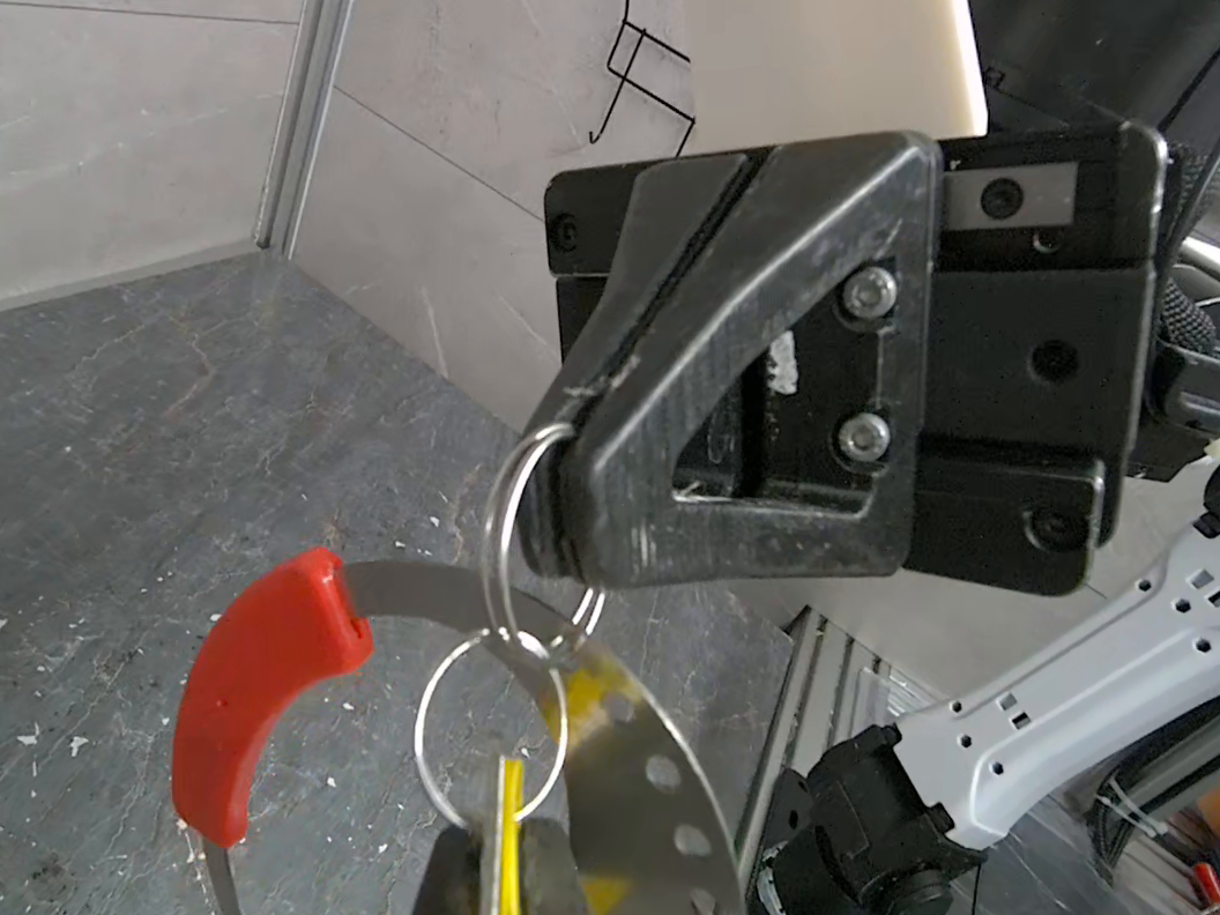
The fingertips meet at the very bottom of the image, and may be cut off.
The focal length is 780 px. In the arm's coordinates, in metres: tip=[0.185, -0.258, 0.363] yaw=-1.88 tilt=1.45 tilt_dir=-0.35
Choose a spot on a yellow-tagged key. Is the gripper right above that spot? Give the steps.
Yellow-tagged key: pixel (503, 828)
Spot straight below the gripper: (496, 882)
Gap right in the image ≈ -0.002 m
Gap up in the image ≈ 0.000 m
Image right, in the arm's axes = (cos(yaw), sin(yaw)) = (cos(-1.88), sin(-1.88)) = (-0.304, -0.953)
Image up, in the arm's axes = (-sin(yaw), cos(yaw)) = (0.953, -0.304)
Move = gap right · image right + gap up · image up = -0.002 · (-0.304, -0.953) + 0.000 · (0.953, -0.304) = (0.001, 0.002) m
Target = tip + move = (0.185, -0.258) + (0.001, 0.002) = (0.186, -0.256) m
Length of the move = √(0.001² + 0.002²) = 0.002 m
Lined up (within 0.02 m)? 0.002 < 0.02, so yes
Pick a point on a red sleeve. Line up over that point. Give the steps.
Red sleeve: pixel (252, 708)
Spot straight below the gripper: (496, 882)
Gap right in the image ≈ -0.033 m
Gap up in the image ≈ 0.020 m
Image right, in the arm's axes = (cos(yaw), sin(yaw)) = (cos(-1.88), sin(-1.88)) = (-0.304, -0.953)
Image up, in the arm's axes = (-sin(yaw), cos(yaw)) = (0.953, -0.304)
Move = gap right · image right + gap up · image up = -0.033 · (-0.304, -0.953) + 0.020 · (0.953, -0.304) = (0.029, 0.025) m
Target = tip + move = (0.185, -0.258) + (0.029, 0.025) = (0.214, -0.233) m
Length of the move = √(0.029² + 0.025²) = 0.038 m
Lined up before moving (within 0.02 m)? 0.038 ≥ 0.02, so no
